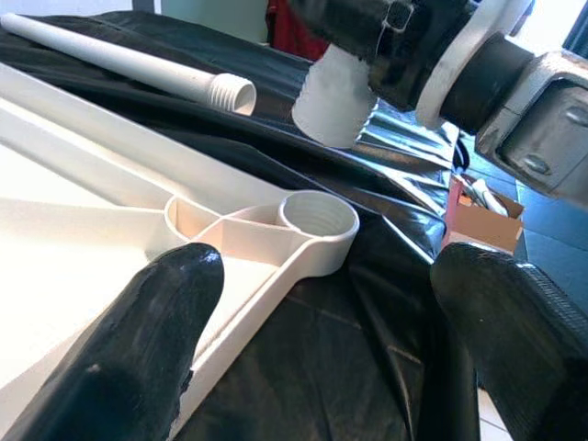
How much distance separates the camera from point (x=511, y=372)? 72mm
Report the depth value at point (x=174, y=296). 72mm
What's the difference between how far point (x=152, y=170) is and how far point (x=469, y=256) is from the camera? 229mm
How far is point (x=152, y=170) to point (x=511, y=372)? 305mm
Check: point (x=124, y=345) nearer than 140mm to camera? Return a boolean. true
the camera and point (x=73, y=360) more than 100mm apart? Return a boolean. false
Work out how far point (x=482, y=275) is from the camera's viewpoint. 81mm
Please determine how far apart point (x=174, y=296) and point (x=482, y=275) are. 65mm
